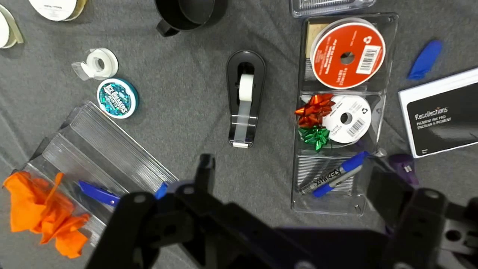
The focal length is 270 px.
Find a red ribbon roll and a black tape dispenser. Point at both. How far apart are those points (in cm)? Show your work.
Red ribbon roll: pixel (345, 69), depth ≈ 40.7 cm
Black tape dispenser: pixel (246, 98), depth ≈ 43.9 cm
Difference in the image plane ≈ 15.2 cm
Depth difference = 43.9 - 40.7 = 3.2 cm
Straight-line distance = √(difference in the image plane² + depth difference²) = √(15.2² + 3.2²) = 15.5 cm
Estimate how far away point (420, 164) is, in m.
0.498
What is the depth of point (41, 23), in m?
0.516
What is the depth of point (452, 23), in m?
0.407
